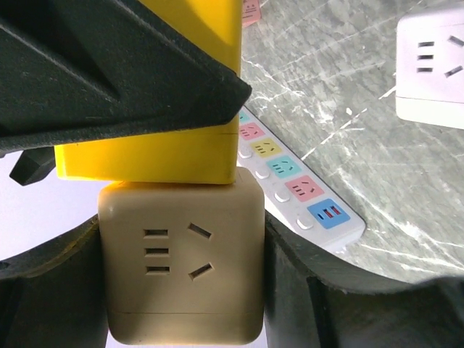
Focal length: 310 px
From the camera's view, compared with the beige cube plug adapter, is the white power strip right or left?
Options: left | right
right
does moving the beige cube plug adapter to the blue cube socket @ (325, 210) mean bringing it closer to the camera or farther from the camera?
Options: farther | closer
farther
With the wrist camera held in place, toward which side should the blue cube socket be moved to centre it horizontally in the image?
Options: right | left
left
Fingers open to 0.5 inches. Is the blue cube socket too wide for them?
Options: No | Yes
Yes
